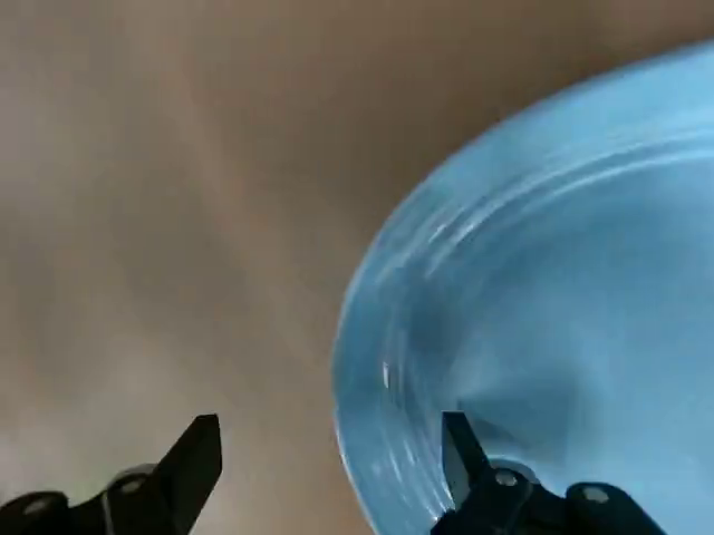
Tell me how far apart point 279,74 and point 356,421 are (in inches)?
4.58

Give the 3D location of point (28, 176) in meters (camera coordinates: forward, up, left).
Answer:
(0.262, 0.057, 0.202)

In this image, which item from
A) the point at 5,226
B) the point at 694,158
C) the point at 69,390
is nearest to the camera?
the point at 694,158

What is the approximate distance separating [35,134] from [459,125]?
0.815ft

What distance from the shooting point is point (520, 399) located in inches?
5.00

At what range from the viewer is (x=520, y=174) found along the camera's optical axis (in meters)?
0.10

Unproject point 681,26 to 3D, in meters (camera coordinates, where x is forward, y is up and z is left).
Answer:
(0.087, 0.049, -0.065)

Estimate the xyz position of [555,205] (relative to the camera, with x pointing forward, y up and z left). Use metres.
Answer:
(0.105, 0.016, -0.048)

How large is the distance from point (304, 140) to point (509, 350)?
0.306 feet

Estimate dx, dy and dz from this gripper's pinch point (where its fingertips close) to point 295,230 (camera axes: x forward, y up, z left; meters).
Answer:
(0.003, 0.069, 0.015)

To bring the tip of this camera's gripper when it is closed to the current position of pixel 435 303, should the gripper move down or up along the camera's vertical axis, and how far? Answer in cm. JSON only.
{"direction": "up", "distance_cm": 4.5}

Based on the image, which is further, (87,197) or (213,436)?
(87,197)

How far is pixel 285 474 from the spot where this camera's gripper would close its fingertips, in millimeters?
75

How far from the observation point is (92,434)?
332 millimetres

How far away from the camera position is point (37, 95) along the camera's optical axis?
22.9 centimetres

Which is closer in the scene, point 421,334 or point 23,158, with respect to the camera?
point 421,334

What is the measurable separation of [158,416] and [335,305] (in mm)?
171

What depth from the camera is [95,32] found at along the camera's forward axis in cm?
18.7

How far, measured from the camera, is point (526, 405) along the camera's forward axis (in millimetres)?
127

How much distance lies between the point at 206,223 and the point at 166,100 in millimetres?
52

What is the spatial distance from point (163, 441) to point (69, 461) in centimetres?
18.5

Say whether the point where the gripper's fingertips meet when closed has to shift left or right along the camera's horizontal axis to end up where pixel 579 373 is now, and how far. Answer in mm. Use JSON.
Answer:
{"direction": "right", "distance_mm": 68}

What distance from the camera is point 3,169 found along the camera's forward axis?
0.28 metres

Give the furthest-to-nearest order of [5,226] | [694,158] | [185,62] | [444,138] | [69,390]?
[69,390]
[5,226]
[185,62]
[444,138]
[694,158]

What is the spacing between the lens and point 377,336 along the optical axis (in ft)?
0.42

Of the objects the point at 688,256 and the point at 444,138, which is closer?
the point at 688,256

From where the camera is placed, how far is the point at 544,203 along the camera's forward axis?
0.10 m
